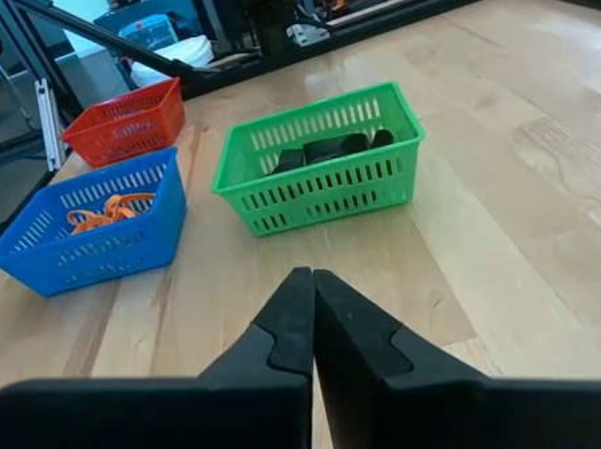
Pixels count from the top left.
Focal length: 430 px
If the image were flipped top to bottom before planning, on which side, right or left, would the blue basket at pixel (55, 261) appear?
Left.
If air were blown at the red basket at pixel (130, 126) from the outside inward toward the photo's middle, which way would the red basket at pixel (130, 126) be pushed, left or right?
Right.
